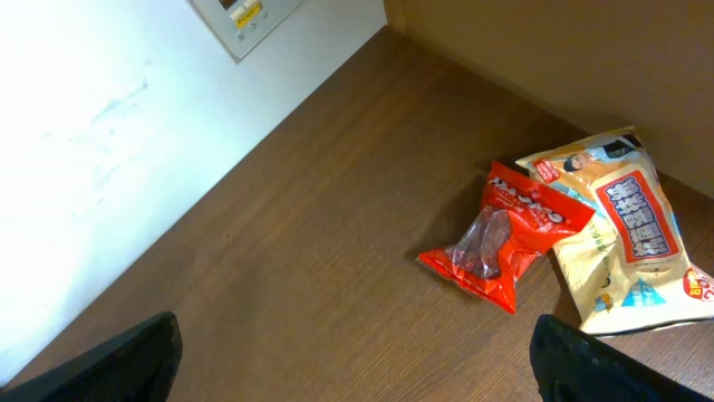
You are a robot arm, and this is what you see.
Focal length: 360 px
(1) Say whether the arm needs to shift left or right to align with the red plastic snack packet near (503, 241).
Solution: Right.
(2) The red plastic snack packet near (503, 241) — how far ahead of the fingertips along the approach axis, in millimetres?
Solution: 240 mm.
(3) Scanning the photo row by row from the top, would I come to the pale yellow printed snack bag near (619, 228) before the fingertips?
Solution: Yes.
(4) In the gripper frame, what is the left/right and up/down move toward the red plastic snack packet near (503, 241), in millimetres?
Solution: Right: 148 mm, then down: 116 mm.
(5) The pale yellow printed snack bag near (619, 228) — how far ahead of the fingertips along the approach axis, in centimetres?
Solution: 23.6 cm.
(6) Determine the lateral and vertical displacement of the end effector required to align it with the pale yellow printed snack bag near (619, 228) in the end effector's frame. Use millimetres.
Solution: Right: 257 mm, then down: 99 mm.
